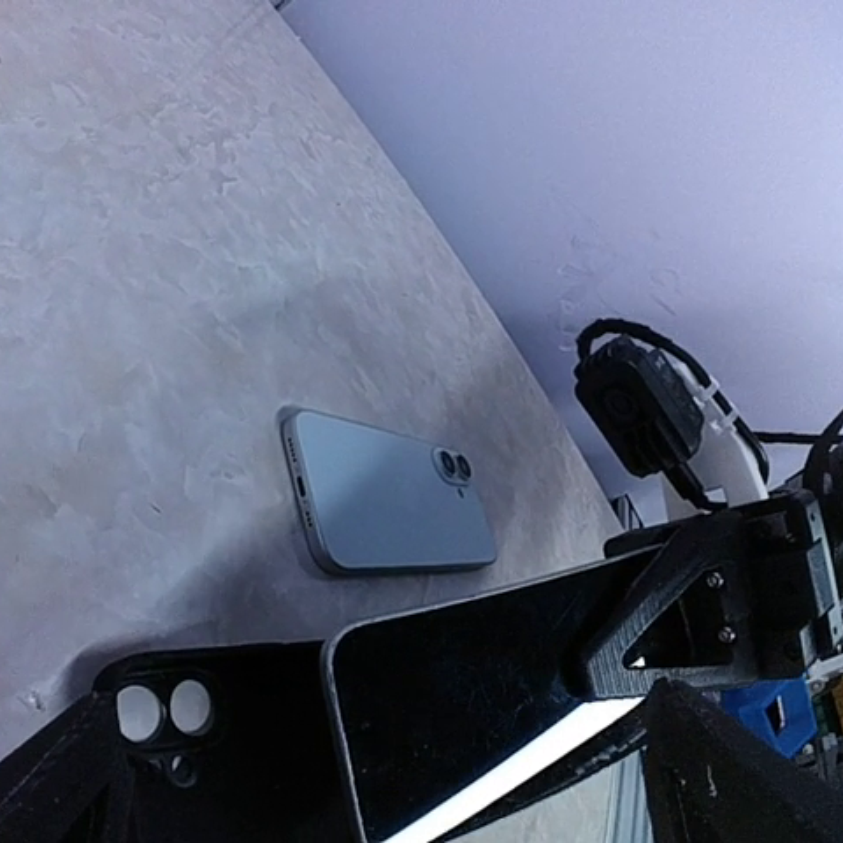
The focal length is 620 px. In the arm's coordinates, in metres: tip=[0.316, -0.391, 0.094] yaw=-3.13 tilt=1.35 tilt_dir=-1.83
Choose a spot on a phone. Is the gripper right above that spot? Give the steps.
Phone: at (387, 501)
Spot straight below the gripper: (138, 774)
Gap right in the picture ≈ 0.096 m
Gap up in the picture ≈ 0.140 m
Picture right, in the arm's axes = (cos(yaw), sin(yaw)) = (cos(-3.13), sin(-3.13)) = (-1.000, -0.012)
Picture up, in the arm's axes = (-sin(yaw), cos(yaw)) = (0.012, -1.000)
Move = gap right × picture right + gap up × picture up = 0.096 × (-1.000, -0.012) + 0.140 × (0.012, -1.000) = (-0.094, -0.141) m
New position = tip + move = (0.316, -0.391) + (-0.094, -0.141) = (0.222, -0.532) m
Length of the move = √((-0.094)² + (-0.141)²) = 0.169 m
Lined up (within 0.02 m)? 0.169 ≥ 0.02, so no
